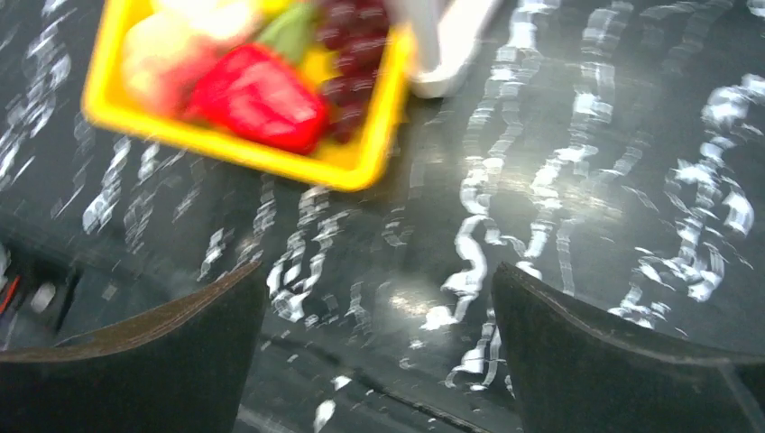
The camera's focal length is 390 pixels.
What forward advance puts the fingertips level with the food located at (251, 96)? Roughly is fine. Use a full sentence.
Along where the gripper points, the separation between its tips and the food located at (251, 96) is 16 centimetres.

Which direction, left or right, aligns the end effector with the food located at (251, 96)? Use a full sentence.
The lateral correction needed for the food located at (251, 96) is to the left.

